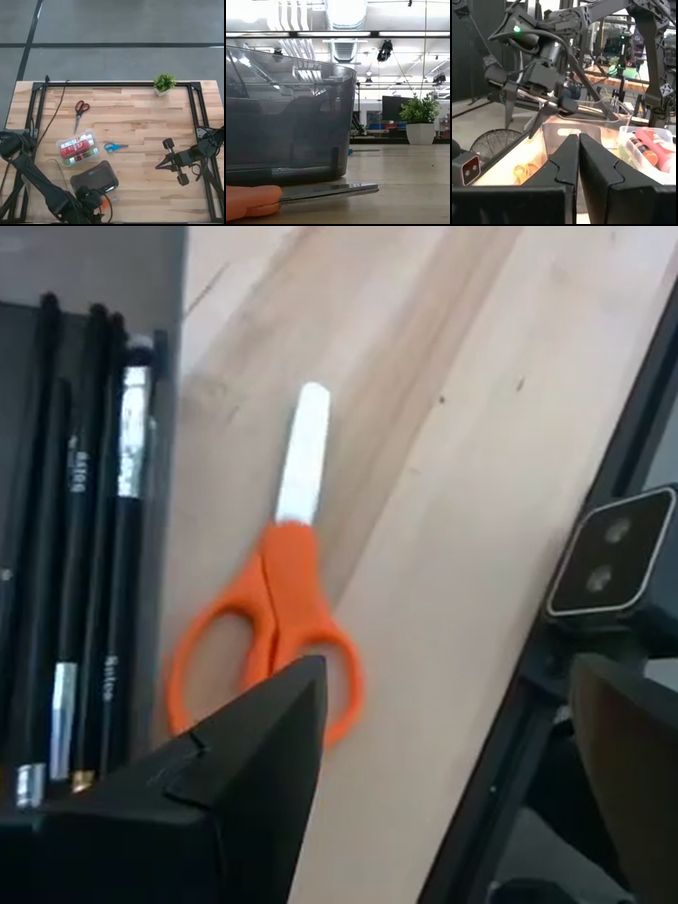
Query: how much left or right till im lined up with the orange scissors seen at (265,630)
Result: About 4.9 cm left.
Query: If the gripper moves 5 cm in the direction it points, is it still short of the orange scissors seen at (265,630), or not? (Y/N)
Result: Y.
